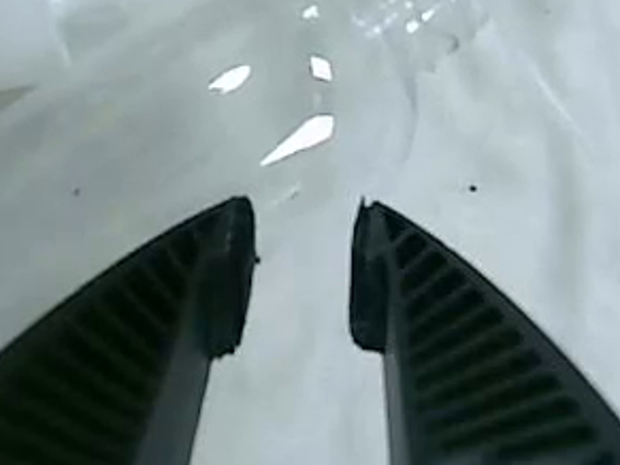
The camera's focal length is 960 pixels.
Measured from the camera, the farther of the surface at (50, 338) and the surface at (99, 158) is the surface at (99, 158).
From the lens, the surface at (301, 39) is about 167 mm away.
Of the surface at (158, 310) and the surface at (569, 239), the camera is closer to the surface at (158, 310).
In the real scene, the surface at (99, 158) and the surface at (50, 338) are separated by 61 mm, point to point.
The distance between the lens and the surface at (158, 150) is 167 mm.
